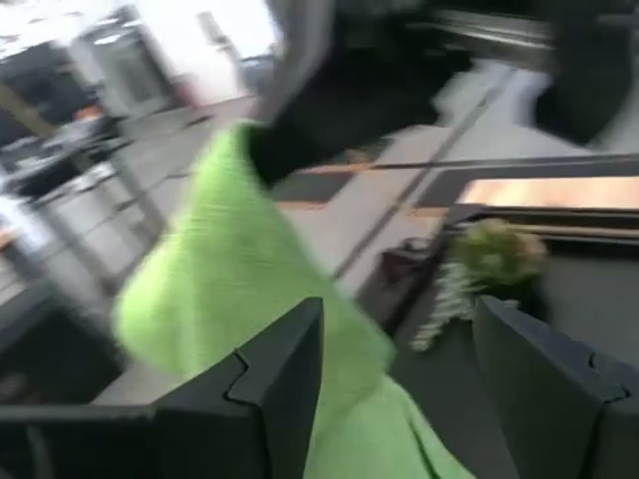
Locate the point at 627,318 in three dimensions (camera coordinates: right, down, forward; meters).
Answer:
(0.324, 0.083, 0.420)

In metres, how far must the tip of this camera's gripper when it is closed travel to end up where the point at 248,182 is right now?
0.075

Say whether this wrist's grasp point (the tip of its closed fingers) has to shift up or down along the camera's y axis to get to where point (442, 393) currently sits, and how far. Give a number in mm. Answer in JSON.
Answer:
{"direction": "down", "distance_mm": 145}

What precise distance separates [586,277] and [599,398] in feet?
1.689

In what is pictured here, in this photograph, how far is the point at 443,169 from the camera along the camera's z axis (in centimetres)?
273.1

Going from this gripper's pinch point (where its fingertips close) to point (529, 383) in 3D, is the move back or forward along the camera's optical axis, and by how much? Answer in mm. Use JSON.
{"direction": "back", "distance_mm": 34}

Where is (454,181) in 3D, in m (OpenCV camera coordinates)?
(0.822, -0.351, 2.548)

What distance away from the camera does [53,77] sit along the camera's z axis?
234.9cm

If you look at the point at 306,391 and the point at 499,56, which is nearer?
the point at 306,391

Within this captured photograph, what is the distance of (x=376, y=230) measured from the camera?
2468mm

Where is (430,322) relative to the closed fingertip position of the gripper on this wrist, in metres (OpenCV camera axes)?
(0.122, 0.086, 0.430)

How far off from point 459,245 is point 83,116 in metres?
2.557

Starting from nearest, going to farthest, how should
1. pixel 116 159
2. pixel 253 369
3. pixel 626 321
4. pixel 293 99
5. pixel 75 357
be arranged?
pixel 253 369, pixel 293 99, pixel 626 321, pixel 75 357, pixel 116 159

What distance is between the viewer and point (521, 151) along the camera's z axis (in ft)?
8.288

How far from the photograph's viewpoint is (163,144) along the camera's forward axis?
5.538m

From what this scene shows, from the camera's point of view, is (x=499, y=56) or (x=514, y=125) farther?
(x=514, y=125)

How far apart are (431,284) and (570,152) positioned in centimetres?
221.0

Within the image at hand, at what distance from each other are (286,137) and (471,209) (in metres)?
0.588

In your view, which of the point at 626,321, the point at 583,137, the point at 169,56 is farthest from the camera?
the point at 169,56

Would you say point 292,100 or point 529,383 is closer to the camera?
point 529,383

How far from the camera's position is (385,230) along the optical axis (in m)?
2.426

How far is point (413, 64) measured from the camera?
0.134m

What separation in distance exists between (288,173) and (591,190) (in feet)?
2.013

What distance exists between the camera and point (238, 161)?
6.06 inches

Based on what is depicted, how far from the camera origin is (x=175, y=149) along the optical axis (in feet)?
17.286

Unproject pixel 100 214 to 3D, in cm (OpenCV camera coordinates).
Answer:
(-205.9, -23.2, 428.0)

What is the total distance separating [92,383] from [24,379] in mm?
287
